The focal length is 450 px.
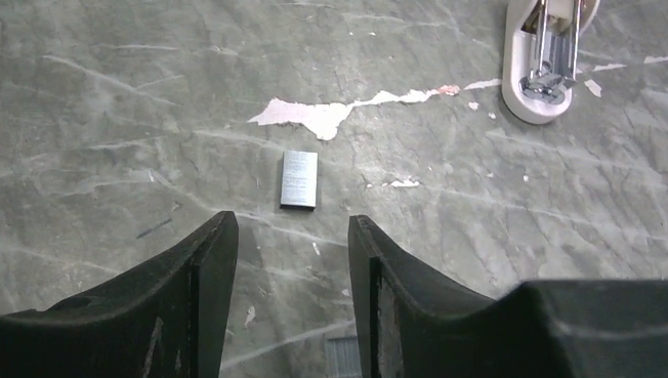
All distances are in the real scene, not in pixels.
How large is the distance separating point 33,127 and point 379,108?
5.07 inches

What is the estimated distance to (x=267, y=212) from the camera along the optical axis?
6.20 inches

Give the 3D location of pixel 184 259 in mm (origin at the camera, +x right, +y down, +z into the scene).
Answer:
(-34, 16, 99)

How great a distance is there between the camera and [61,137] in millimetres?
152

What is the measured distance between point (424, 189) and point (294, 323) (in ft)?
0.226

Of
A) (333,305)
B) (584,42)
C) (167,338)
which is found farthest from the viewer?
(584,42)

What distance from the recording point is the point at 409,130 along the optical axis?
0.178 meters

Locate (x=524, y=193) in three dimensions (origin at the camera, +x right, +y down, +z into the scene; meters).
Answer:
(0.074, 0.001, 0.178)

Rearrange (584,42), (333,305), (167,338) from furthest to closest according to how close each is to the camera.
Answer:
(584,42) > (333,305) > (167,338)

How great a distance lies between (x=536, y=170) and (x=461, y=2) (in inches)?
3.30

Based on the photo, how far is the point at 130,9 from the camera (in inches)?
6.78

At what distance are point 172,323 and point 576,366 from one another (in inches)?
2.65

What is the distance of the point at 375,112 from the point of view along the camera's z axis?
0.178m

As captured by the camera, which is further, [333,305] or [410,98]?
[410,98]

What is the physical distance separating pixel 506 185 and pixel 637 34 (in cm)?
11.3

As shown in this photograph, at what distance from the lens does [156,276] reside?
0.090 m

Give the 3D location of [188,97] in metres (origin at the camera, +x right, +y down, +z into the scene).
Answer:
(-0.056, -0.035, 0.165)

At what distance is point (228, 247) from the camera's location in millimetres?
132

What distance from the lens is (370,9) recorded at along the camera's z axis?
0.193 metres

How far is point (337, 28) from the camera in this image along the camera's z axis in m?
0.187

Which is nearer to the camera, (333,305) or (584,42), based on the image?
(333,305)

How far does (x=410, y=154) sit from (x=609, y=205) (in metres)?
0.083
